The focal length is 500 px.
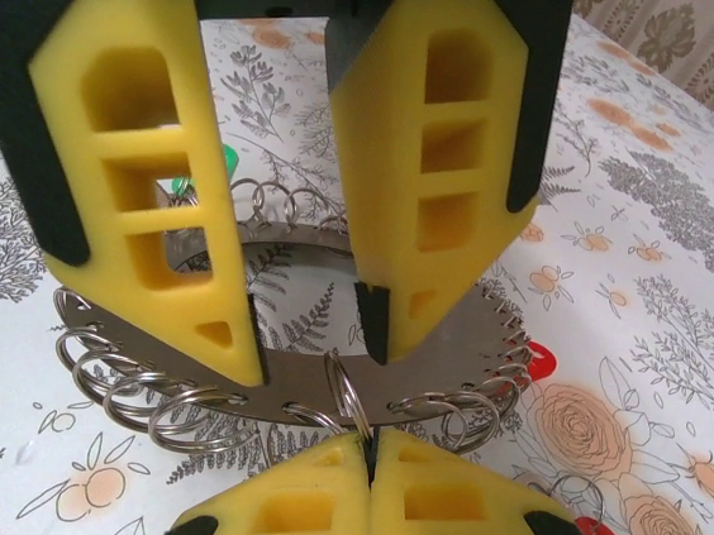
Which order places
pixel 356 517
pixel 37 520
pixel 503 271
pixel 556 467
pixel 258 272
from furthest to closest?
pixel 503 271 > pixel 258 272 > pixel 556 467 > pixel 37 520 > pixel 356 517

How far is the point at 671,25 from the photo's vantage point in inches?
21.58

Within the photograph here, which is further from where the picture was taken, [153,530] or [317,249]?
[317,249]

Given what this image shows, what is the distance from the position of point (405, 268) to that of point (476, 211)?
0.049ft

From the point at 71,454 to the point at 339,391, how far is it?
3.42 inches

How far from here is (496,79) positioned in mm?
71

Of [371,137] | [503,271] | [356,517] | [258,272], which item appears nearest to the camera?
[356,517]

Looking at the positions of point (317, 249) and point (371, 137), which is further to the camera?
point (317, 249)

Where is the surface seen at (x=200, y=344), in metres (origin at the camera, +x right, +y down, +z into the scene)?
(-0.025, 0.012, 0.078)

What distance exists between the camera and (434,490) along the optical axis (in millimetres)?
71

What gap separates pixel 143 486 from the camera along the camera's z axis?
14.0 cm

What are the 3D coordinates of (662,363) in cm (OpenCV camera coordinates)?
(14.1, 4.4, 22.4)

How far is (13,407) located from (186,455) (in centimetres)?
5.3

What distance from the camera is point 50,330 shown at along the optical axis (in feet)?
0.54

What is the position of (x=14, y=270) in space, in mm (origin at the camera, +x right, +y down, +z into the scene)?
(-124, 1, 178)

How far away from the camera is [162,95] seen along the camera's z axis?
0.07 metres

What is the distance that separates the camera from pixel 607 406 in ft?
0.65

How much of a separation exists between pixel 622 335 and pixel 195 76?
23.0 cm

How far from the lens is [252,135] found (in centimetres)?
26.9

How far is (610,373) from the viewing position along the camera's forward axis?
0.21 metres

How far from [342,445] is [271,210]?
0.16 meters

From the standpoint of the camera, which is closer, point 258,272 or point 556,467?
point 556,467
